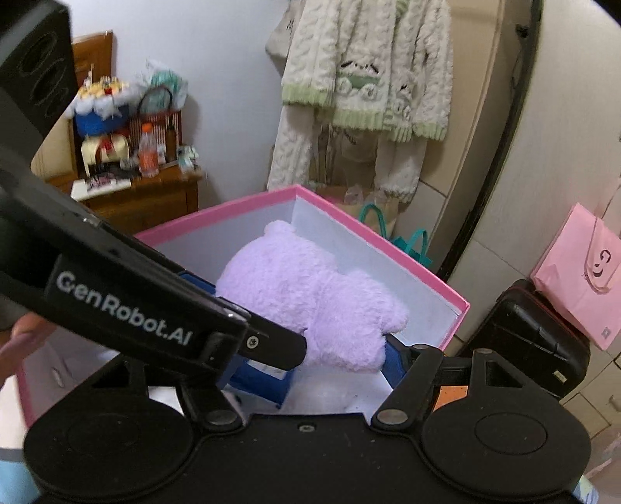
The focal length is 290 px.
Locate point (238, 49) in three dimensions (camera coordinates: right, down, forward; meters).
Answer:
(-0.279, -0.912, 0.922)

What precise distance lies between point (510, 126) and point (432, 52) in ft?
1.041

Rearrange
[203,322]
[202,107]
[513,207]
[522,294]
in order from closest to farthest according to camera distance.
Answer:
1. [203,322]
2. [522,294]
3. [513,207]
4. [202,107]

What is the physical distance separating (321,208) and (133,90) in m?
0.921

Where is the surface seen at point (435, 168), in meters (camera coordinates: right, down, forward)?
(0.482, -0.372, 0.953)

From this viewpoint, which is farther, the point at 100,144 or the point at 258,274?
the point at 100,144

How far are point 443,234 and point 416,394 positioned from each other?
1155 millimetres

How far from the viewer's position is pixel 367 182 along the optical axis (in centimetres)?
119.0

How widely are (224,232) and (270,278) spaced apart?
136 millimetres

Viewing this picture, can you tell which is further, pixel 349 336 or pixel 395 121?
pixel 395 121

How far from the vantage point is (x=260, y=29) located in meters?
0.897

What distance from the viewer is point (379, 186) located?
103.5cm

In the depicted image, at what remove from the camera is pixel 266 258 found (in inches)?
5.61

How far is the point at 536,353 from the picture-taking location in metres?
0.534

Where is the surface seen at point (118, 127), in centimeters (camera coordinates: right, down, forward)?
(-64.3, -48.6, 75.2)

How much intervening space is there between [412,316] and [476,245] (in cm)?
74.9

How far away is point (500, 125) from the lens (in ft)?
2.588

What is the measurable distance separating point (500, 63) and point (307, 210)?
0.957m

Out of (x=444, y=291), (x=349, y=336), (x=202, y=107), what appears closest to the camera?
(x=349, y=336)

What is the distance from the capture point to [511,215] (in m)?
0.689

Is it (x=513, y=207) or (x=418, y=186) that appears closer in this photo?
(x=513, y=207)

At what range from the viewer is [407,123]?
78.3 cm

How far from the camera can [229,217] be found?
0.245 meters
